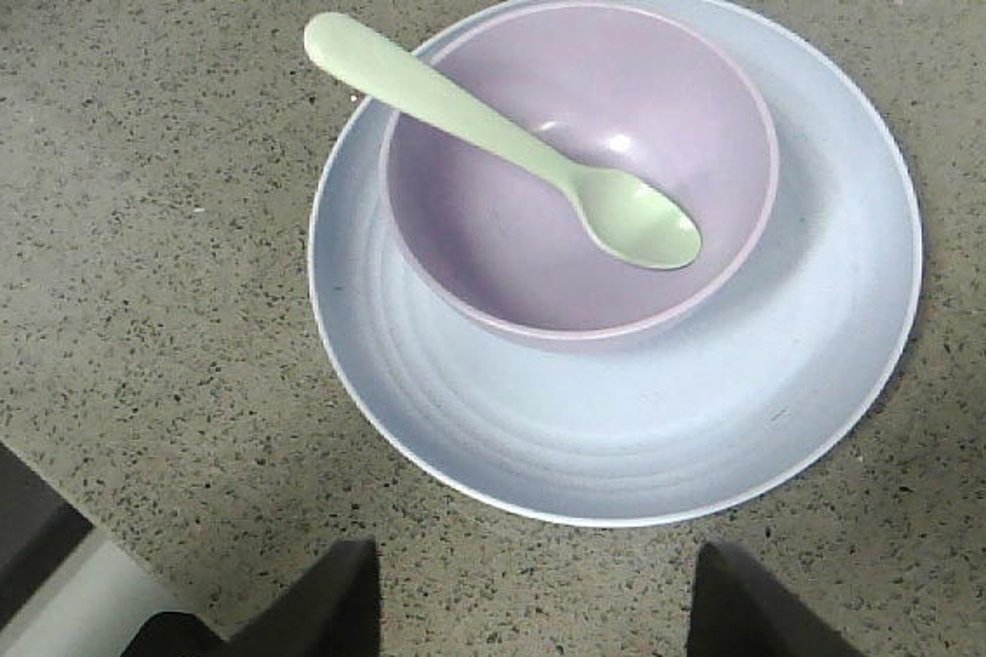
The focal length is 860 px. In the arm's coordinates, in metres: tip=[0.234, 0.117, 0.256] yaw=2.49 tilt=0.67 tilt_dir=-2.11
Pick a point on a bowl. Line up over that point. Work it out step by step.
Bowl: pixel (623, 87)
Going straight down, the gripper lands at: (573, 629)
Error right in the image ≈ 0.019 m
Error up in the image ≈ 0.202 m
Image right, in the arm's axes = (cos(yaw), sin(yaw)) = (cos(2.49), sin(2.49)) = (-0.795, 0.606)
Image up, in the arm's axes = (-sin(yaw), cos(yaw)) = (-0.606, -0.795)
Move = error right × image right + error up × image up = 0.019 × (-0.795, 0.606) + 0.202 × (-0.606, -0.795) = (-0.138, -0.149) m
Goal = tip + move = (0.234, 0.117) + (-0.138, -0.149) = (0.096, -0.032) m
Length of the move = √((-0.138)² + (-0.149)²) = 0.203 m
Lined up before the move (within 0.02 m)? 0.203 ≥ 0.02, so no
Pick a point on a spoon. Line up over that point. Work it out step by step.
Spoon: pixel (635, 225)
Going straight down, the gripper lands at: (573, 629)
Error right in the image ≈ 0.024 m
Error up in the image ≈ 0.149 m
Image right, in the arm's axes = (cos(yaw), sin(yaw)) = (cos(2.49), sin(2.49)) = (-0.795, 0.606)
Image up, in the arm's axes = (-sin(yaw), cos(yaw)) = (-0.606, -0.795)
Move = error right × image right + error up × image up = 0.024 × (-0.795, 0.606) + 0.149 × (-0.606, -0.795) = (-0.109, -0.104) m
Goal = tip + move = (0.234, 0.117) + (-0.109, -0.104) = (0.125, 0.013) m
Length of the move = √((-0.109)² + (-0.104)²) = 0.151 m
Lined up before the move (within 0.02 m)? 0.151 ≥ 0.02, so no
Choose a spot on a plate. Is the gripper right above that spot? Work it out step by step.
Plate: pixel (677, 426)
Going straight down, the gripper lands at: (573, 629)
Error right in the image ≈ 0.038 m
Error up in the image ≈ 0.073 m
Image right, in the arm's axes = (cos(yaw), sin(yaw)) = (cos(2.49), sin(2.49)) = (-0.795, 0.606)
Image up, in the arm's axes = (-sin(yaw), cos(yaw)) = (-0.606, -0.795)
Move = error right × image right + error up × image up = 0.038 × (-0.795, 0.606) + 0.073 × (-0.606, -0.795) = (-0.074, -0.035) m
Goal = tip + move = (0.234, 0.117) + (-0.074, -0.035) = (0.160, 0.082) m
Length of the move = √((-0.074)² + (-0.035)²) = 0.082 m
Lined up (within 0.02 m)? 0.082 ≥ 0.02, so no
